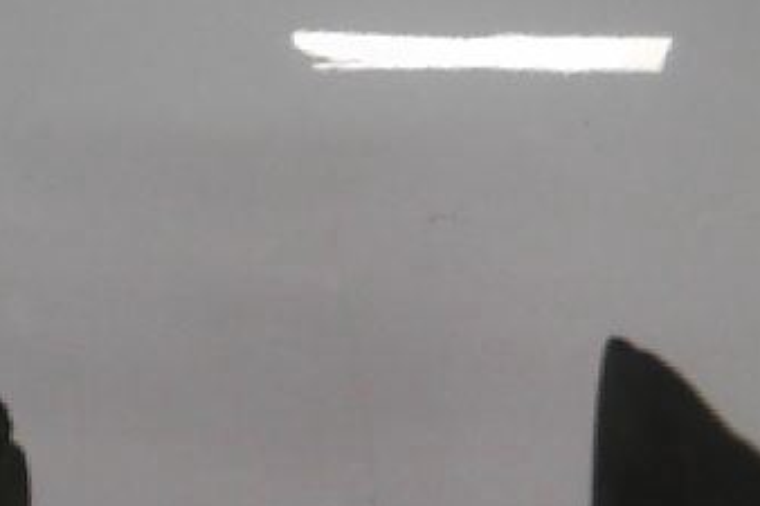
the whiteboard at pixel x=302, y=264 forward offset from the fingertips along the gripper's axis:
22.2 centimeters
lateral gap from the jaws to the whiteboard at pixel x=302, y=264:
0.2 centimeters left
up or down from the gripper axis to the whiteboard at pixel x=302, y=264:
down
